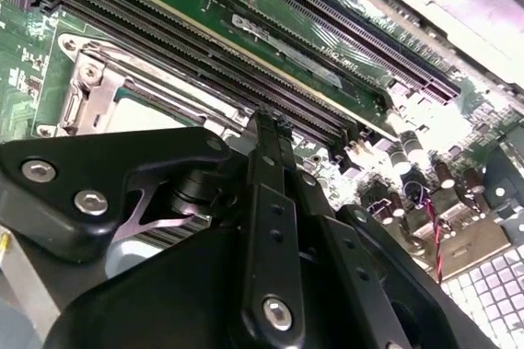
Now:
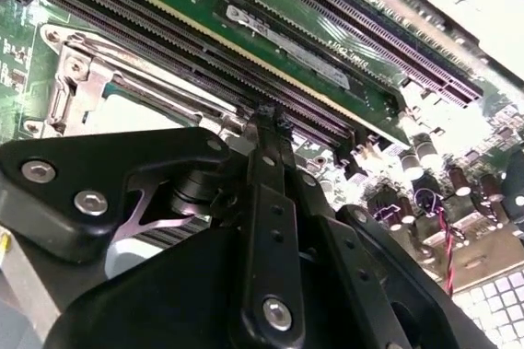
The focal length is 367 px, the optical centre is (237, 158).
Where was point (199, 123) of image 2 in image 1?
[203, 125]
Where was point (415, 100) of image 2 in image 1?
[401, 100]
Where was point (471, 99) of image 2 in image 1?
[451, 97]
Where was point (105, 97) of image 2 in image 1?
[116, 101]
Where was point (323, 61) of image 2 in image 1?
[317, 64]
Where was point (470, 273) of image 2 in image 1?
[457, 260]
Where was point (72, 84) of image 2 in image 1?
[85, 89]
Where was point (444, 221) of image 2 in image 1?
[432, 213]
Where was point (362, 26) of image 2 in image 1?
[352, 32]
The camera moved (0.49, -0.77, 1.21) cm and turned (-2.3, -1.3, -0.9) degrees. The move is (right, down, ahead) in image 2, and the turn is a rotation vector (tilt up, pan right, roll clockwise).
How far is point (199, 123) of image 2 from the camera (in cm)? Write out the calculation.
In image 1: (203, 125)
Lens distortion: small
Without the rotation = (203, 125) rotated by (2.3, 1.3, 0.9) degrees = (212, 110)
Disparity in x = 212 - 199 = 13 px
Pixels from centre = 212 - 237 = -25 px
Depth = (focal length * move right - pixels from centre * move ahead) / disparity = (367 * 0.49 - (-25) * 1.21) / 13 = (179.83 - (-30.25)) / 13 = 210.08 / 13 = 16.2 cm
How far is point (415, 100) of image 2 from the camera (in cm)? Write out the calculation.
In image 1: (401, 100)
Lens distortion: small
Without the rotation = (401, 100) rotated by (2.3, 1.3, 0.9) degrees = (413, 87)
Disparity in y = 87 - 100 = -13 px
Pixels from centre = 87 - 158 = -71 px
Depth = (focal length * move down - pixels from centre * move ahead) / disparity = (367 * (-0.77) - (-71) * 1.21) / (-13) = (-282.59 - (-85.91)) / (-13) = -196.68 / (-13) = 15.1 cm
